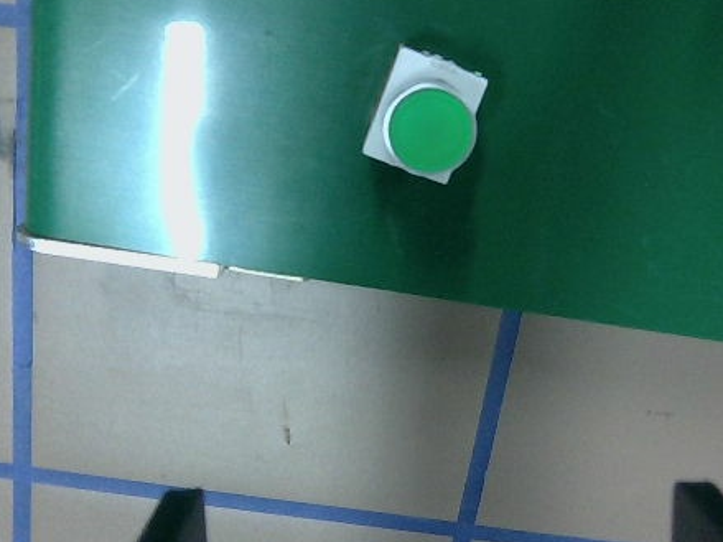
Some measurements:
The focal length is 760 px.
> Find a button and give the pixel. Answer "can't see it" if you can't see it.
427,130
